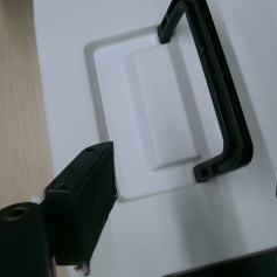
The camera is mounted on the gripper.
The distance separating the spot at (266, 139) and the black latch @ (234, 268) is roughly three inches.
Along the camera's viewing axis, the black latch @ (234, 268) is five inches out.
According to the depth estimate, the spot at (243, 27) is six inches from the camera.
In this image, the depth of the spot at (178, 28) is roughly seven inches.
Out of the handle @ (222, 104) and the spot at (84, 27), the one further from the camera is the spot at (84, 27).
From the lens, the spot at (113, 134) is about seven inches away.
